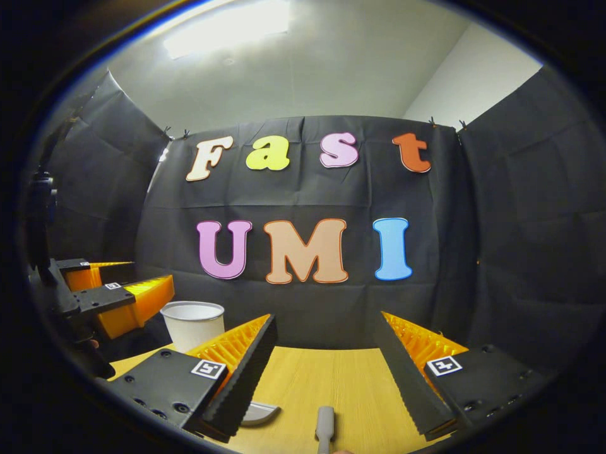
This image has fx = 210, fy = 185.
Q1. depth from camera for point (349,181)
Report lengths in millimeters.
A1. 586

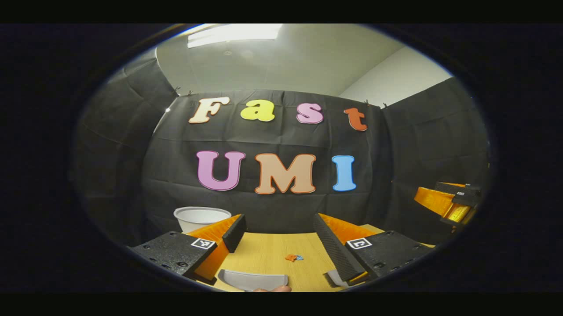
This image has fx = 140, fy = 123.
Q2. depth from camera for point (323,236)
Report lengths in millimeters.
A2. 114

